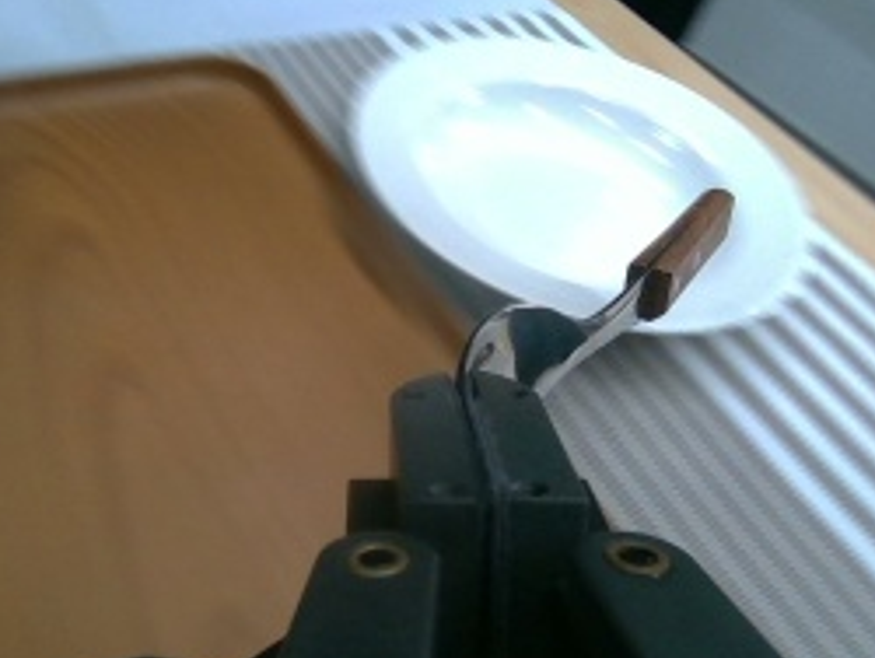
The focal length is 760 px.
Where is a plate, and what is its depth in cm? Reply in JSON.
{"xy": [537, 152], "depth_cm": 37.0}
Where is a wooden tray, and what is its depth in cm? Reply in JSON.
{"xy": [43, 327], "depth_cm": 26.9}
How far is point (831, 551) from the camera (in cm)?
27.0
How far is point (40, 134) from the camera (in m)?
0.332
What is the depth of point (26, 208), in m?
0.303
